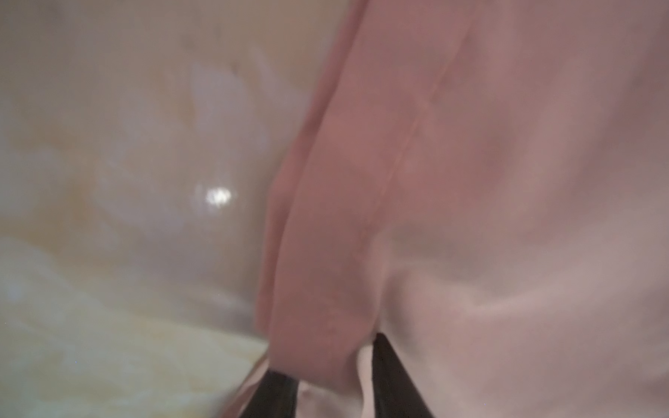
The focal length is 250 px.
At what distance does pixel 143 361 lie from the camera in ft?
0.310

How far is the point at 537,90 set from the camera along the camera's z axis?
58mm

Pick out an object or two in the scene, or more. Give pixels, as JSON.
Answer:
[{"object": "folded hem", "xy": [326, 291]}]

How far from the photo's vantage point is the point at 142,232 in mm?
70

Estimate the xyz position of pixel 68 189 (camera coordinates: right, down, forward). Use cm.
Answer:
(-6.6, -0.5, 6.2)

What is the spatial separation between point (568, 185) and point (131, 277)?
12.9 centimetres

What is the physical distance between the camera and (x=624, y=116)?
0.202 feet

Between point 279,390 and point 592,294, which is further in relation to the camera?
point 592,294

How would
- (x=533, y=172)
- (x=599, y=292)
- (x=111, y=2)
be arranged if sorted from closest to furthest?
1. (x=111, y=2)
2. (x=533, y=172)
3. (x=599, y=292)

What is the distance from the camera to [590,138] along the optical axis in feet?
0.208

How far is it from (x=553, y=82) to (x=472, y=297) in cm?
6.5

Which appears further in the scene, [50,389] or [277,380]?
[50,389]

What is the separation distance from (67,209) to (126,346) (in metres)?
0.052

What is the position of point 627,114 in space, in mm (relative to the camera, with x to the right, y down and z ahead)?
(73, -22, 61)

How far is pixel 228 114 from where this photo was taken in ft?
0.187

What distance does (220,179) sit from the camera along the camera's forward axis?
64mm

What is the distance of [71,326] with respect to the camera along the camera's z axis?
8.3 cm

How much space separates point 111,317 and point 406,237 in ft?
0.323
